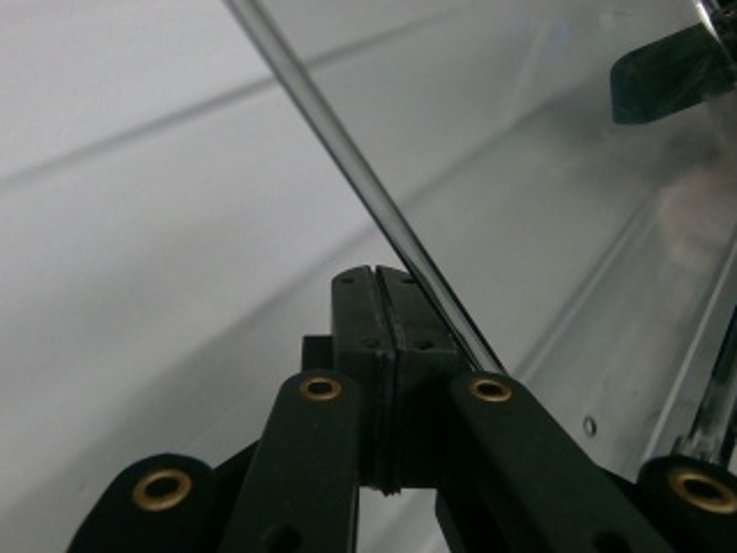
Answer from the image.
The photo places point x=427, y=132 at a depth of 0.214 m.
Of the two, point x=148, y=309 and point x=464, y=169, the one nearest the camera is point x=148, y=309.
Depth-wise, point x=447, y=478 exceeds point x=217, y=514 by 0.021 m.
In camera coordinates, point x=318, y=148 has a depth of 0.183 m.
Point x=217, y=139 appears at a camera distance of 0.169 m.
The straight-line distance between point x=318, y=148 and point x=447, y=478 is 0.136 m.
